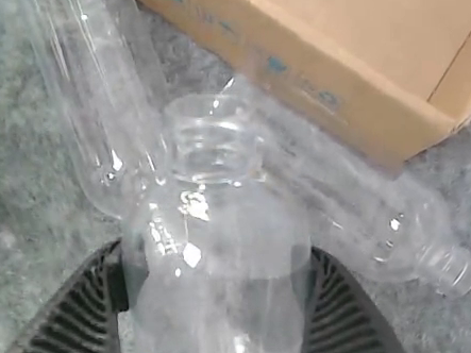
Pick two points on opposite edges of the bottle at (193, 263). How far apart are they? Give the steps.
True size ≈ 4.8 cm
Edge pixels: (123, 263), (308, 263)
Size in the image = 308 - 123 = 185 px
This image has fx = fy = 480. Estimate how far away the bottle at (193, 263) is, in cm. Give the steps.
Depth = focal length * true size / size in the image = 480 * 4.8 / 185 = 12.5 cm
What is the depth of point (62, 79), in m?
0.203
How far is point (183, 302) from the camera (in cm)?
12.3
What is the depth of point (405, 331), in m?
0.190
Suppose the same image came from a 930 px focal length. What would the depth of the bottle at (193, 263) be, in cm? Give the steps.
Depth = focal length * true size / size in the image = 930 * 4.8 / 185 = 24.1 cm
